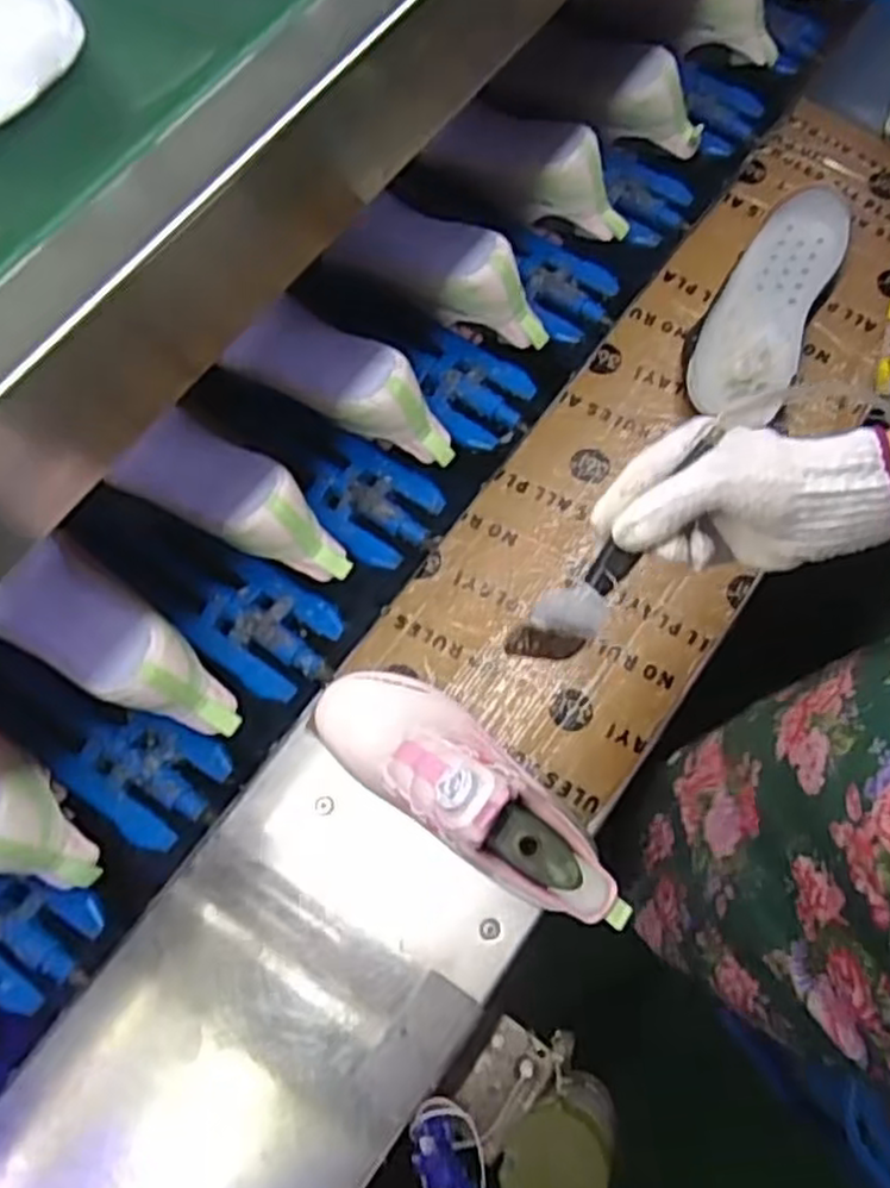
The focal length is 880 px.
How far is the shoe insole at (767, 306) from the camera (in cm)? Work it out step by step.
Opposite edges: (816, 186), (721, 415)
Actual span ≈ 21.8 cm
Apparent span = √((816 - 721)² + (415 - 186)²) = 248 px
Distance = focal length · actual span / apparent span = 880 · 21.8 / 248 = 77.4 cm
